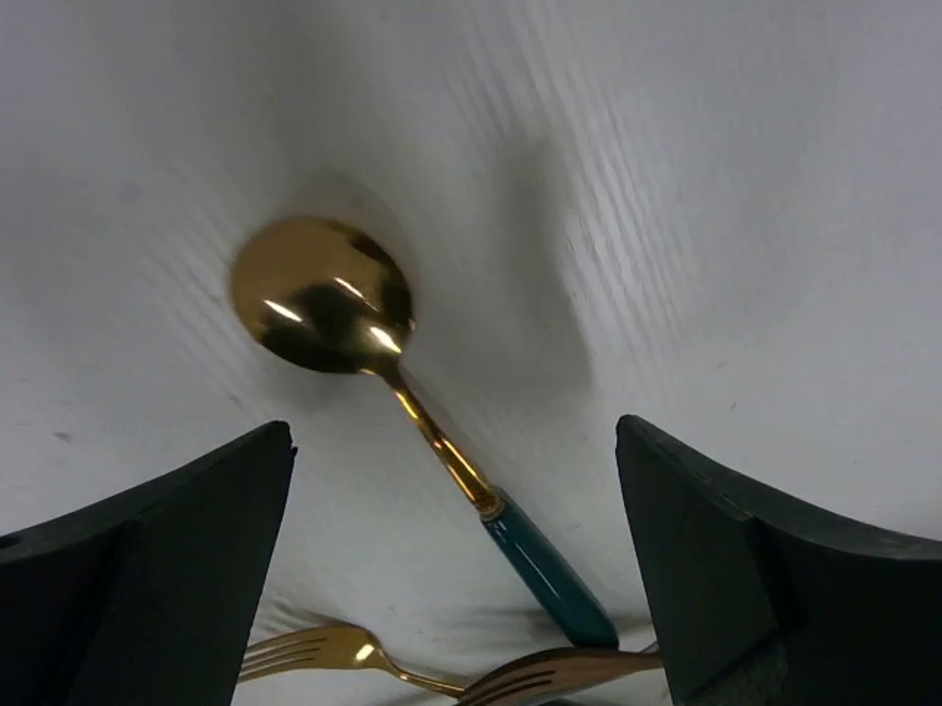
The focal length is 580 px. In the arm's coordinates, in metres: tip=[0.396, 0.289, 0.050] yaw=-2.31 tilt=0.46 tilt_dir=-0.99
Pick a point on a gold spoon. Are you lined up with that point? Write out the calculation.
Gold spoon: pixel (321, 294)
Going straight down, the gripper lands at: (448, 402)
Offset right in the image ≈ -0.030 m
Offset up in the image ≈ 0.035 m
Image right, in the arm's axes = (cos(yaw), sin(yaw)) = (cos(-2.31), sin(-2.31)) = (-0.674, -0.739)
Image up, in the arm's axes = (-sin(yaw), cos(yaw)) = (0.739, -0.674)
Move = offset right × image right + offset up × image up = -0.030 × (-0.674, -0.739) + 0.035 × (0.739, -0.674) = (0.046, -0.001) m
Goal = tip + move = (0.396, 0.289) + (0.046, -0.001) = (0.442, 0.288) m
Length of the move = √(0.046² + (-0.001)²) = 0.046 m
Lined up (within 0.02 m)? 0.046 ≥ 0.02, so no
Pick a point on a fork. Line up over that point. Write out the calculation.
Fork: pixel (334, 646)
Going straight down, the gripper lands at: (448, 402)
Offset right in the image ≈ -0.043 m
Offset up in the image ≈ -0.098 m
Image right, in the arm's axes = (cos(yaw), sin(yaw)) = (cos(-2.31), sin(-2.31)) = (-0.674, -0.739)
Image up, in the arm's axes = (-sin(yaw), cos(yaw)) = (0.739, -0.674)
Move = offset right × image right + offset up × image up = -0.043 × (-0.674, -0.739) + (-0.098) × (0.739, -0.674) = (-0.043, 0.098) m
Goal = tip + move = (0.396, 0.289) + (-0.043, 0.098) = (0.353, 0.387) m
Length of the move = √((-0.043)² + 0.098²) = 0.107 m
Lined up to begin with (within 0.02 m)? 0.107 ≥ 0.02, so no
